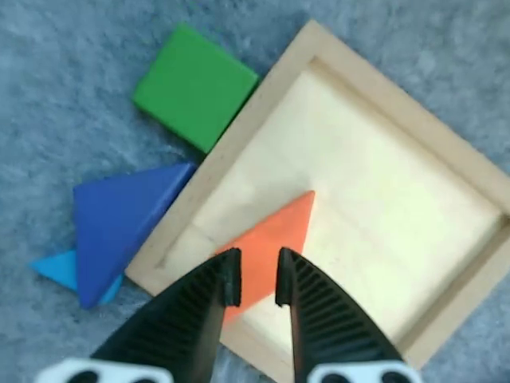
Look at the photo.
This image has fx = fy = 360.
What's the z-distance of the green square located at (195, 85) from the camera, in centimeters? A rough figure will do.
Estimated at 13 centimeters.
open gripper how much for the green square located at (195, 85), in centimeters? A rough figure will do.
roughly 3 centimeters
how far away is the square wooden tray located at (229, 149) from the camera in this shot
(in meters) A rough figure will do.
I'd say 0.14 meters.
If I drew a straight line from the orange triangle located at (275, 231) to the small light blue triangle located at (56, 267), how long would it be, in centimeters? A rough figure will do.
The distance is about 9 centimeters.
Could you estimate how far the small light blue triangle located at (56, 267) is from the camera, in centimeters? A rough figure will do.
Roughly 14 centimeters.
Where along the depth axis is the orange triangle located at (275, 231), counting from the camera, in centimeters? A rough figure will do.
Roughly 14 centimeters.
